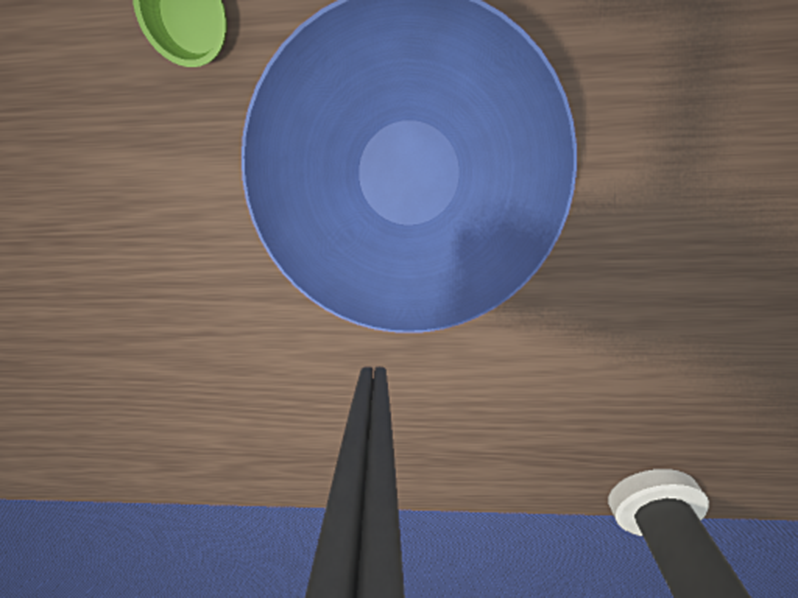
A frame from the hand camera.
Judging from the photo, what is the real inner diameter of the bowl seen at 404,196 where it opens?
17.0 cm
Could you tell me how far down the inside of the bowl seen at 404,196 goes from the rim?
6.2 cm
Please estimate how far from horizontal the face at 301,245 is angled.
56 deg
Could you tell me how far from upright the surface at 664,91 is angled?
90 deg
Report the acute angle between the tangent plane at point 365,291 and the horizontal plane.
54 deg
